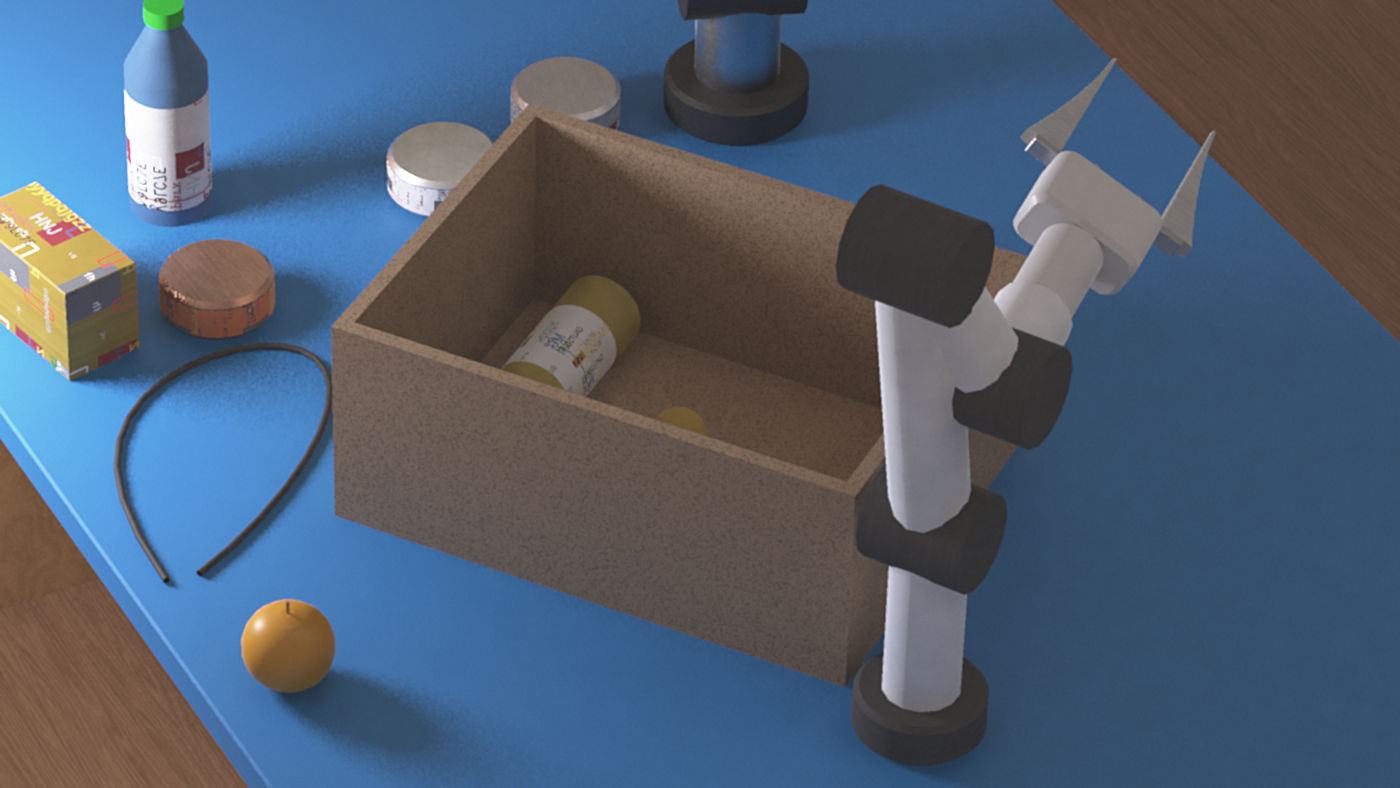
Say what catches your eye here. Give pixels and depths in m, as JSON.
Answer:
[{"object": "can", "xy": [569, 90], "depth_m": 4.572}]

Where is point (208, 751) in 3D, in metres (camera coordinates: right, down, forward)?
(-0.422, 0.307, 5.090)

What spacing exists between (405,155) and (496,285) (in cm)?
20.4

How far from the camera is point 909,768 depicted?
4023mm

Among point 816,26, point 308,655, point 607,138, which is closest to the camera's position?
point 308,655

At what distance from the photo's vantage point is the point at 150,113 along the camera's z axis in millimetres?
4417

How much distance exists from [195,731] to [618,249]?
934mm

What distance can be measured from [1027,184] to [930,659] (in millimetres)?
665

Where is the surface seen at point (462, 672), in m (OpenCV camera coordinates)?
(-0.164, 0.192, 4.089)

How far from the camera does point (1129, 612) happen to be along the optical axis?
4.156 m

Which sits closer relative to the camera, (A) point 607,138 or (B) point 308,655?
(B) point 308,655

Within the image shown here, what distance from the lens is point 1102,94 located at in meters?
4.646

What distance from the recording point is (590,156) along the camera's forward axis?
4312mm

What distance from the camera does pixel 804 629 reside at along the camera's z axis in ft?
13.361

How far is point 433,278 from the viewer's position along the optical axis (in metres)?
4.226

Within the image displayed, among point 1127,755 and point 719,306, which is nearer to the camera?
point 1127,755

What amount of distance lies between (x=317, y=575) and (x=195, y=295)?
0.295 meters

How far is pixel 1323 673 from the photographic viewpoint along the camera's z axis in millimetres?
4110
